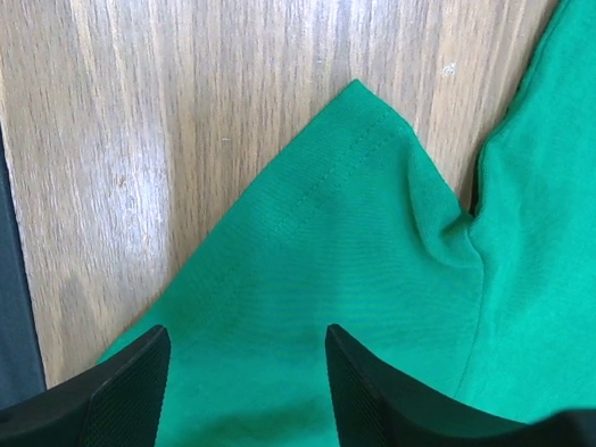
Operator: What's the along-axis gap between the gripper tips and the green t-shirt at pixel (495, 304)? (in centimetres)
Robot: 2.1 cm
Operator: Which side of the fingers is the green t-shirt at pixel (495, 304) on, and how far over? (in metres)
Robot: 0.095 m to the right
